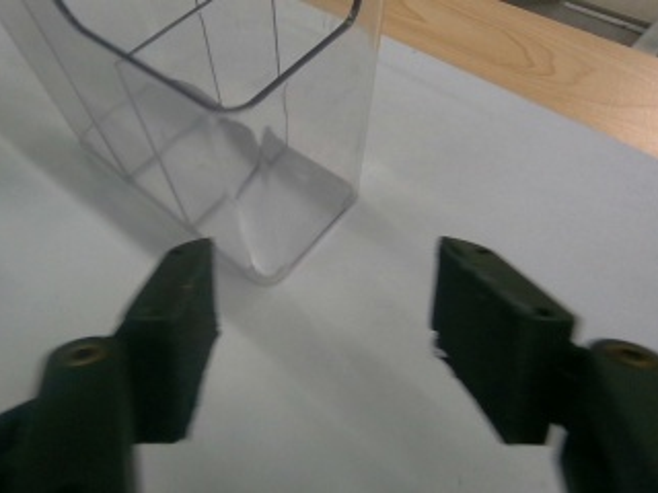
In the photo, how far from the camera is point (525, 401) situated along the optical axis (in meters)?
0.077

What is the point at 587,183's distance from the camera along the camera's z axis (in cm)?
19.6

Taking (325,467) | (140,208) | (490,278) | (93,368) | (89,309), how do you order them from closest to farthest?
(93,368) < (490,278) < (325,467) < (89,309) < (140,208)

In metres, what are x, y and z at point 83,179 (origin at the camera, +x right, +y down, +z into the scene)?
(-0.110, -0.030, 0.190)

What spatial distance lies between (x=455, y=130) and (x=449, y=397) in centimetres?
12.0

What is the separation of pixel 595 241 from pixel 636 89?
0.423 ft

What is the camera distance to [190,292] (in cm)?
7.5

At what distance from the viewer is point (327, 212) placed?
17.7 centimetres

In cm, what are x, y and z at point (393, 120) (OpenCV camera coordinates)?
(3.0, -5.9, 21.3)

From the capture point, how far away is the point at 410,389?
14.9 centimetres

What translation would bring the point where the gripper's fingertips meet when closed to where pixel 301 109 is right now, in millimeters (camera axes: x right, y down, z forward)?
(-5, -44, 9)

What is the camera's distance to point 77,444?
48 mm

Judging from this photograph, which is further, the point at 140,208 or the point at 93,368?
the point at 140,208

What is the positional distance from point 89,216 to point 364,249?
11.6 centimetres

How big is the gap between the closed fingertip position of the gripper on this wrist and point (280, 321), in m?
0.054

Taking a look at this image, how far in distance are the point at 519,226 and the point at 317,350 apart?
0.094 meters

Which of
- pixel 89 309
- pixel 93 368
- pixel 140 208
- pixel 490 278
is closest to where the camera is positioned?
pixel 93 368

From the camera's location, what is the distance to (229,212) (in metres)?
0.141

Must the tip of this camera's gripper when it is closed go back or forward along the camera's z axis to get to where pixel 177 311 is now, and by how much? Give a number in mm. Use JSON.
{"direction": "back", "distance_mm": 44}

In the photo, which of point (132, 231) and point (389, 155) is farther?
point (389, 155)

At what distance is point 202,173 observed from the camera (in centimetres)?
13.1

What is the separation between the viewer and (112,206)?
18.3 cm

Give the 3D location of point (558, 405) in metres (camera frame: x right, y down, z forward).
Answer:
(0.038, 0.027, 0.078)

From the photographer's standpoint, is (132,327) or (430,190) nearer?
(132,327)

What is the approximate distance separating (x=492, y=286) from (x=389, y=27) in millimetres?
247

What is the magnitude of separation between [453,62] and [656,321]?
17.2cm

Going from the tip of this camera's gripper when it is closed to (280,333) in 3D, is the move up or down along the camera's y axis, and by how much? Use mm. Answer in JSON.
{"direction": "down", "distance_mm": 25}
